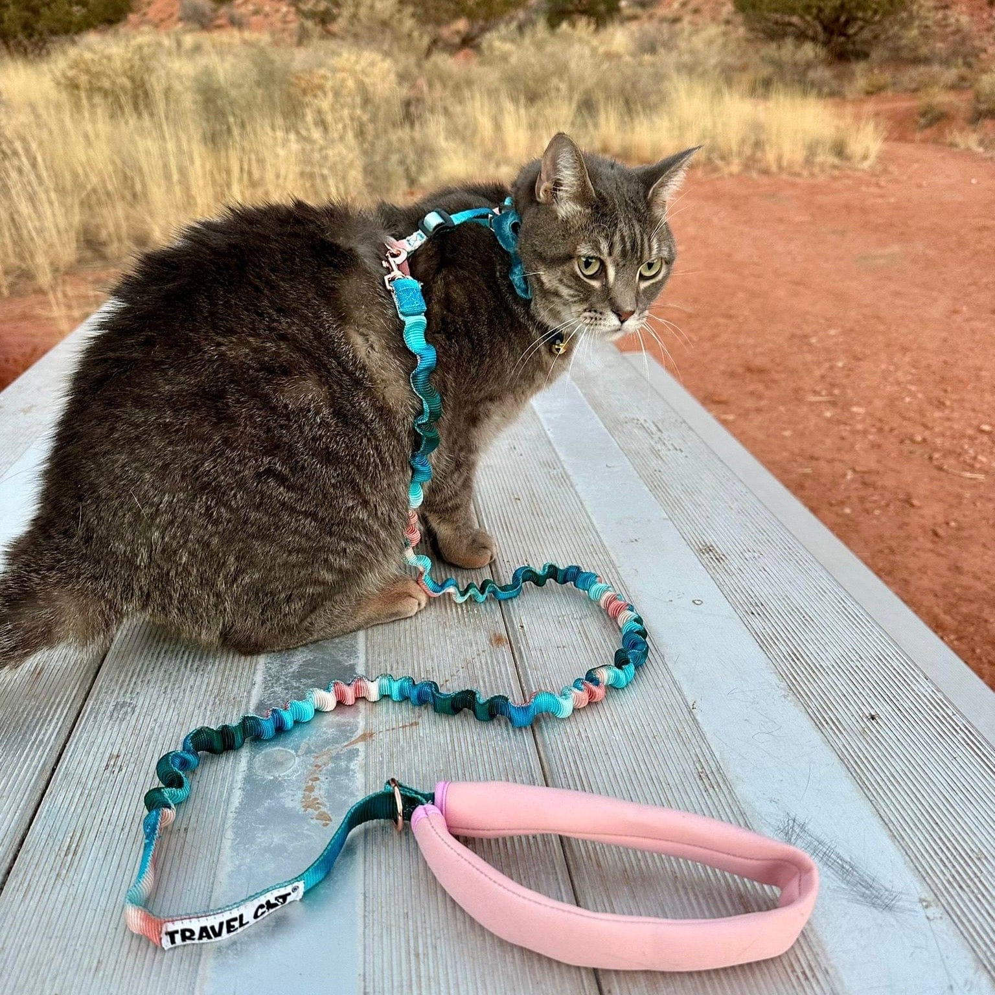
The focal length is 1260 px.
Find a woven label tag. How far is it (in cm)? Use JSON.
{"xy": [227, 918], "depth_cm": 49.0}
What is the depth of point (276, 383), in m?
0.652
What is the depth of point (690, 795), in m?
0.562
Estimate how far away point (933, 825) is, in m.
0.546
